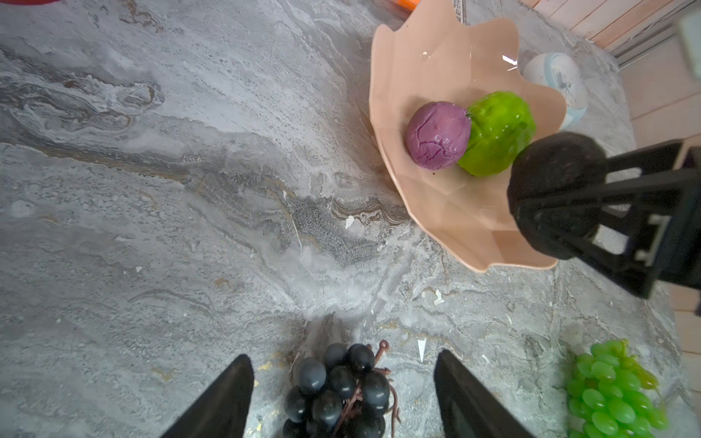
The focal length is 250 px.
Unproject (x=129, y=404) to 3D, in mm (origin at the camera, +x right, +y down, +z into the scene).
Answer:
(-133, 104, 153)

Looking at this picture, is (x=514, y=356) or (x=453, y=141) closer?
(x=453, y=141)

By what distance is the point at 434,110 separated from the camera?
0.217 meters

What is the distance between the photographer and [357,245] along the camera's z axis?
227 millimetres

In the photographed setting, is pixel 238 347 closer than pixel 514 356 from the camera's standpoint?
Yes

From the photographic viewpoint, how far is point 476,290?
0.270 m

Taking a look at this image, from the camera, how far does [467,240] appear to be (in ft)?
0.750

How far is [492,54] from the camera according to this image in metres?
0.267

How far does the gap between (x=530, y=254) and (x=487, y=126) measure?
11.7 centimetres

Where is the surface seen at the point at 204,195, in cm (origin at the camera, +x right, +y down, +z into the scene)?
(-10.6, -2.2, 18.7)

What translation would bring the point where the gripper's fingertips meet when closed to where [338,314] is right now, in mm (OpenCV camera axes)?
(-3, 20, 116)

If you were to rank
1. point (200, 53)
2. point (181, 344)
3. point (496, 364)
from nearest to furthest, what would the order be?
point (181, 344) < point (200, 53) < point (496, 364)

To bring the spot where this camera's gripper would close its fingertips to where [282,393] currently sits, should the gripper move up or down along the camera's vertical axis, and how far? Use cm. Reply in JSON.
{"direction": "down", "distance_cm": 6.7}

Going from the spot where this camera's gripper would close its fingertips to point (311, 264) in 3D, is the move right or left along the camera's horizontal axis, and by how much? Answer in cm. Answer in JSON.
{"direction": "left", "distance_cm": 2.6}

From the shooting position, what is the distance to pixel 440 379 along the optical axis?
89 millimetres

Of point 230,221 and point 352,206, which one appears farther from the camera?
point 352,206

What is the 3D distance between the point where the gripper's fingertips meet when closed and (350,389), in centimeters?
7.7

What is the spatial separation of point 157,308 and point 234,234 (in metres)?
0.066

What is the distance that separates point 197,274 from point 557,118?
1.254ft

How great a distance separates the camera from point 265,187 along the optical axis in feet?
0.672

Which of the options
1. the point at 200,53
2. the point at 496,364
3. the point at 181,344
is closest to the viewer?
the point at 181,344

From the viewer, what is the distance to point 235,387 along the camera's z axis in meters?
0.078

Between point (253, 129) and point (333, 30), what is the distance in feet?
0.459

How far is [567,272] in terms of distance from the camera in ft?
1.100

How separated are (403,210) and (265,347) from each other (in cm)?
17.0

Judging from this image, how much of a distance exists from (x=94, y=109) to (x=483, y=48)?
353 mm

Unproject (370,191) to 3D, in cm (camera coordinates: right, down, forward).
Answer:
(2.6, -3.2, 24.1)
